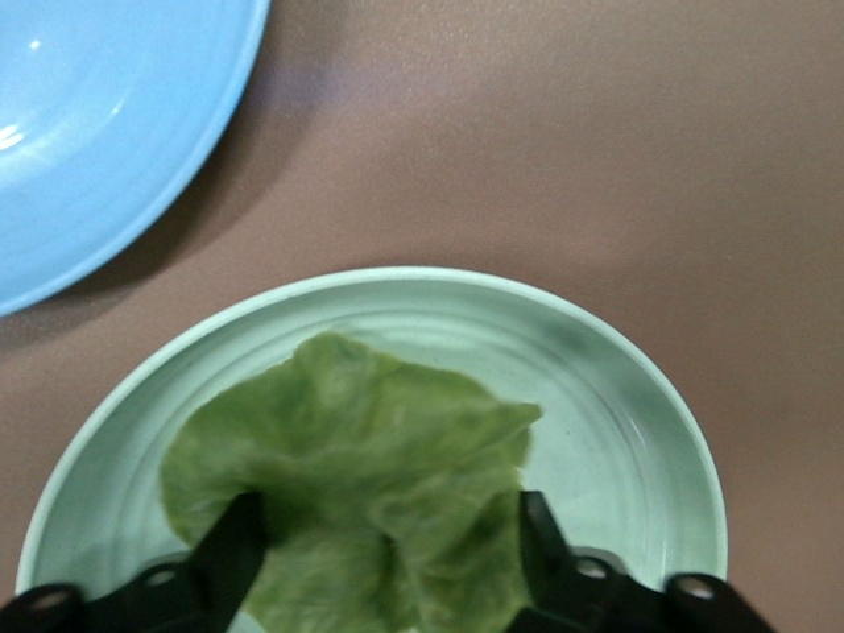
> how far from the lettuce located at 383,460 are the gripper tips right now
approx 1.4 inches
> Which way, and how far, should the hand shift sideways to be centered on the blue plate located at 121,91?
Best guess: 2.6 inches left.
